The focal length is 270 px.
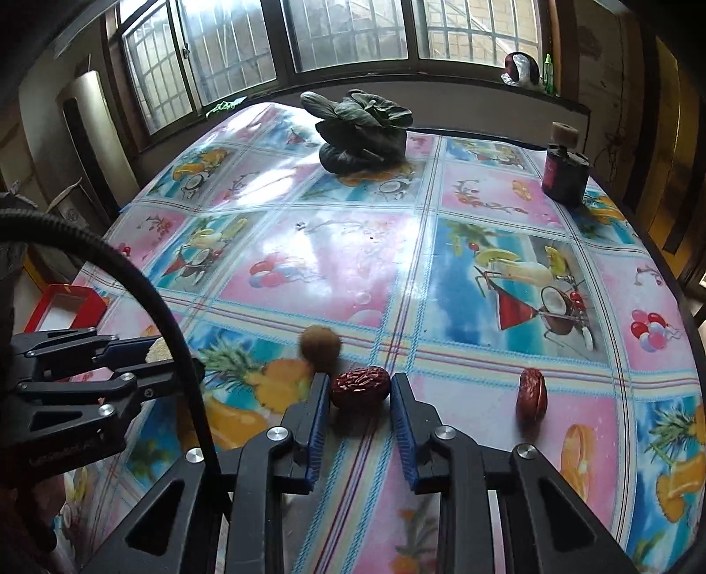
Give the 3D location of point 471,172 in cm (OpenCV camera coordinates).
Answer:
(14.4, -17.6, 28.5)

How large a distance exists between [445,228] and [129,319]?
0.306 meters

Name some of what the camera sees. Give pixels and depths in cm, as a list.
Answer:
- wrinkled red date (360, 389): 12.0 cm
- brown round fruit (320, 349): 13.3 cm

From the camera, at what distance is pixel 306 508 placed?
0.325ft

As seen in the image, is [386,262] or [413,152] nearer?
[386,262]

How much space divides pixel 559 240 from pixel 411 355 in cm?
18.4

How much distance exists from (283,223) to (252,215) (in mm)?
53

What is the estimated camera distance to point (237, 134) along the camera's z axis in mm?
373

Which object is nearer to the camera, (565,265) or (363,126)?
(565,265)

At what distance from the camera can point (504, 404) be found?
11.6cm

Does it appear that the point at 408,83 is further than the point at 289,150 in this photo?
Yes

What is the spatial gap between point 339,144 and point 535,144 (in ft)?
1.283

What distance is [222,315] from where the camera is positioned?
180 mm

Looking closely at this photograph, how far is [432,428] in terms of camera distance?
0.084 m

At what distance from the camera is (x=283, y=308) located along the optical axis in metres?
0.176

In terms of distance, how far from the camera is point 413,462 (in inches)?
2.84

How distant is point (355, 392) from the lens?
0.391 ft

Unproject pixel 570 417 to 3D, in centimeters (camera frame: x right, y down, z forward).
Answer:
(11.2, 5.4, 10.2)
